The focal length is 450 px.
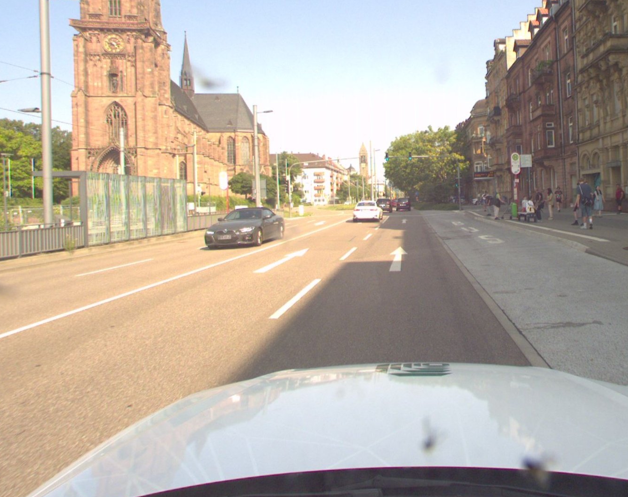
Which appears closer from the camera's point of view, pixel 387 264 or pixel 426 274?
pixel 426 274

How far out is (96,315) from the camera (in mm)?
7249

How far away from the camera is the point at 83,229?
58.9 ft

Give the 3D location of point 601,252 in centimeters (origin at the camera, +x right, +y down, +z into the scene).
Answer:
(640, 15, 912)

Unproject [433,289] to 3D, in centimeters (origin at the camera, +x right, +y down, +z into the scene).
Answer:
(203, 67, 744)

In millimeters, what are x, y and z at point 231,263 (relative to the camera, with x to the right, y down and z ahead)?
(-1907, 317, 12131)

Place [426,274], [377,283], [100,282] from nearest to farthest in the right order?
[377,283], [426,274], [100,282]

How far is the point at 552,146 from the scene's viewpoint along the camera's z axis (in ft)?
112

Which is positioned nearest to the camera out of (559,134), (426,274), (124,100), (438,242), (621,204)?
(426,274)

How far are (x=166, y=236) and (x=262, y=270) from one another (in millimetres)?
13434

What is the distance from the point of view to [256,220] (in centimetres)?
1758

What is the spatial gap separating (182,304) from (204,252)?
8.93 metres

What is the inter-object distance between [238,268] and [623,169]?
23.1m

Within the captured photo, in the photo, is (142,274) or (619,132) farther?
(619,132)

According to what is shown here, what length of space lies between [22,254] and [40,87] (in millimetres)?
5230

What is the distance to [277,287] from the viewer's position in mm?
8422

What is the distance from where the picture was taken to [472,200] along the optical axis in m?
73.8

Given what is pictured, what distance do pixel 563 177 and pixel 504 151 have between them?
22551 mm

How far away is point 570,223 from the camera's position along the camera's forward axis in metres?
18.0

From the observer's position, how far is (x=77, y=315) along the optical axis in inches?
285

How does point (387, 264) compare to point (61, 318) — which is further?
point (387, 264)

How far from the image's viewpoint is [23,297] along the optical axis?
30.7ft

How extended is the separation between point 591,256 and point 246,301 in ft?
24.0
